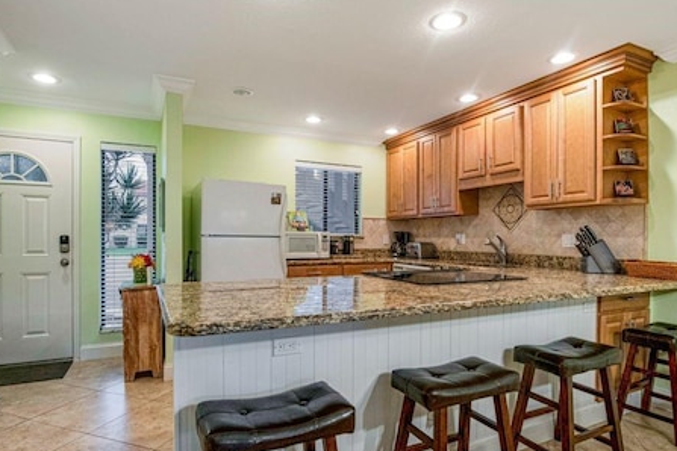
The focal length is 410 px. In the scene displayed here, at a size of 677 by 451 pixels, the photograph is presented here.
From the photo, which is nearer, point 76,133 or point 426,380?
point 426,380

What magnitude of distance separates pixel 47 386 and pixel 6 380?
0.43 metres

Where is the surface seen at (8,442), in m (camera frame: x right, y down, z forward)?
(-1.83, 1.21, 2.19)

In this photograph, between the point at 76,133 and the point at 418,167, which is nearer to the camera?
the point at 76,133

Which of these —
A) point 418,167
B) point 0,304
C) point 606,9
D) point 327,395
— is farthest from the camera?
point 418,167

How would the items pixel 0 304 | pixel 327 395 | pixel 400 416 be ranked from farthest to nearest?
pixel 0 304 > pixel 400 416 > pixel 327 395

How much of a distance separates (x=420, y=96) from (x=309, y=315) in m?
2.67

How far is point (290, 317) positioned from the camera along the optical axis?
1.37 metres

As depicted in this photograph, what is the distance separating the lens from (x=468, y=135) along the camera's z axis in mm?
3894

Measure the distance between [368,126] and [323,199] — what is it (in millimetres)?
983

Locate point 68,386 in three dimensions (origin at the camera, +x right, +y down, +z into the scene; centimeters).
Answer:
(-205, 123, 304)

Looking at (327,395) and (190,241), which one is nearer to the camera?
(327,395)

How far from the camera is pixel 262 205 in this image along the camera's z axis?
12.1 feet

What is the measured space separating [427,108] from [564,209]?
1.47m

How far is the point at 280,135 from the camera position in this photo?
459 cm

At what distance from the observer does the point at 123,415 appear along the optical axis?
2.57 metres

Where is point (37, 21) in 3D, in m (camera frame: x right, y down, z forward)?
(-1.69, -1.14, 2.31)

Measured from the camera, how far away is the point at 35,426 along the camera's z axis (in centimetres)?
239

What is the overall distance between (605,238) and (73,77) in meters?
4.19

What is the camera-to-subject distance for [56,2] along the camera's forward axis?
2125 mm

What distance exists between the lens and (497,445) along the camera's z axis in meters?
2.12

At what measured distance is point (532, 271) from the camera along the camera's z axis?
10.4 ft

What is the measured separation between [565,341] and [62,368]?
3852 millimetres
